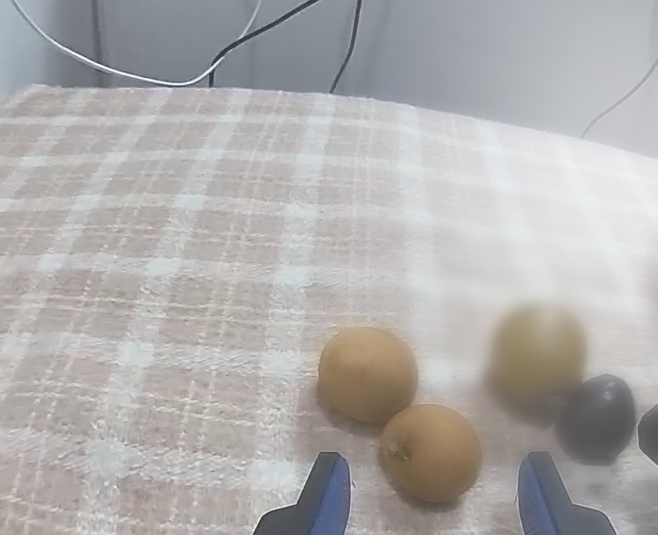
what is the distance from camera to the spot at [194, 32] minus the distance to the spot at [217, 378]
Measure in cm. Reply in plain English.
Approximately 27.2 cm.

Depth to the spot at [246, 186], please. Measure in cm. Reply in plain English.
The depth is 22.5 cm.

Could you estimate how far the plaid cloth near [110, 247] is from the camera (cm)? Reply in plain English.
Close to 19.1 cm.

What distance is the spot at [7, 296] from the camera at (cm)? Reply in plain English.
Depth: 16.9 cm.

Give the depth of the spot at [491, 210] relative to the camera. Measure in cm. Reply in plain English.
Maybe 23.2 cm.

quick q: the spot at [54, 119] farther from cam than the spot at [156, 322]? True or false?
true

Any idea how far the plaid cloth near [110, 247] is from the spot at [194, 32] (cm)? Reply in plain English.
About 31.2 cm, straight-line.

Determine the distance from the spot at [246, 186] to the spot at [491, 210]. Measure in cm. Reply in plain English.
My estimate is 11.2 cm.

